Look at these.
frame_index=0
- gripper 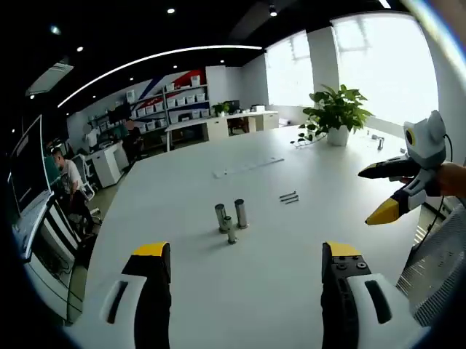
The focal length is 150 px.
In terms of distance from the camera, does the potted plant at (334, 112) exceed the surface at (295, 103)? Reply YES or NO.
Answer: NO
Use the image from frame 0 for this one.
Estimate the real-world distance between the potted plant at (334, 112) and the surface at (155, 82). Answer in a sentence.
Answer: The vector from the potted plant at (334, 112) to the surface at (155, 82) has a length of 558 centimetres.
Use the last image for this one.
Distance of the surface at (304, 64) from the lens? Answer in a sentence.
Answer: The surface at (304, 64) is at a depth of 252 centimetres.
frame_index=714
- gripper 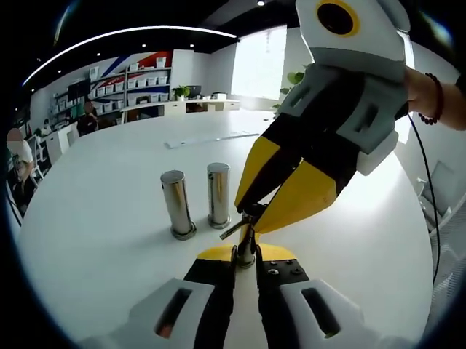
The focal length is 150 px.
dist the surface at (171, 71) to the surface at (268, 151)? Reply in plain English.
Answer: Straight-line distance, the surface at (171, 71) to the surface at (268, 151): 538 centimetres.
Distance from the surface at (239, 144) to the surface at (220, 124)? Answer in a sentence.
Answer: The estimated distance from the surface at (239, 144) to the surface at (220, 124) is 26 centimetres.
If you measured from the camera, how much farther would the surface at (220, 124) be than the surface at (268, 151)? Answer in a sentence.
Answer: Depth-wise, the surface at (220, 124) exceeds the surface at (268, 151) by 51 centimetres.
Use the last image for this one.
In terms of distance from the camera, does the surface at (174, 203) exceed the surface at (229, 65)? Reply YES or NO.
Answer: NO
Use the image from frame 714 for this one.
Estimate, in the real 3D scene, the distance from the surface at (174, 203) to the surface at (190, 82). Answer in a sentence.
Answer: From the surface at (174, 203) to the surface at (190, 82) it is 552 centimetres.
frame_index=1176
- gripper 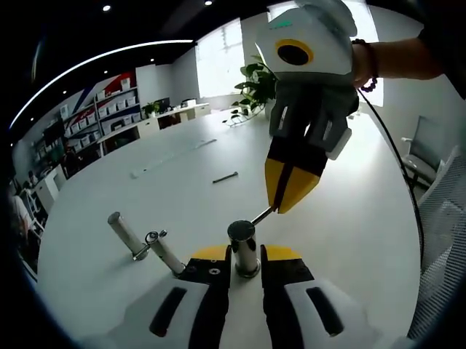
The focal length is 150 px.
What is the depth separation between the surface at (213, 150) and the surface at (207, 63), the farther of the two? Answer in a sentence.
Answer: The front-to-back separation from the surface at (213, 150) back to the surface at (207, 63) is 271 centimetres.
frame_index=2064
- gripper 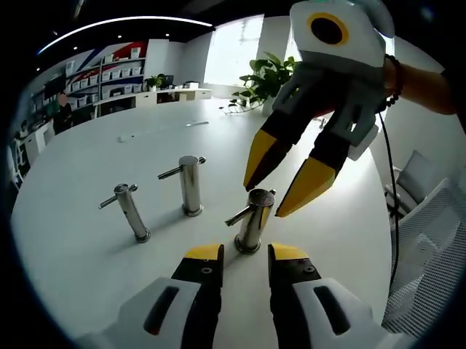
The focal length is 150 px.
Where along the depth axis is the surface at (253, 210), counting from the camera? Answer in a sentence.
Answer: The camera sees the surface at (253, 210) at a depth of 11 centimetres.
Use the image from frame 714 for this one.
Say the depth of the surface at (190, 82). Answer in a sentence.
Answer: The camera sees the surface at (190, 82) at a depth of 426 centimetres.
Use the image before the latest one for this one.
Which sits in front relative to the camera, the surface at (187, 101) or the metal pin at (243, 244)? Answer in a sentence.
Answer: Of the surface at (187, 101) and the metal pin at (243, 244), the one in front from the camera's view is the metal pin at (243, 244).
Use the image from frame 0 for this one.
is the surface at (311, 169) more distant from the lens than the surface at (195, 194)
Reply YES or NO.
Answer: YES
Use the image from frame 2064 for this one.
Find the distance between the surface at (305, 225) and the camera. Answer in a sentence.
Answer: The surface at (305, 225) sits 18 centimetres from the camera.
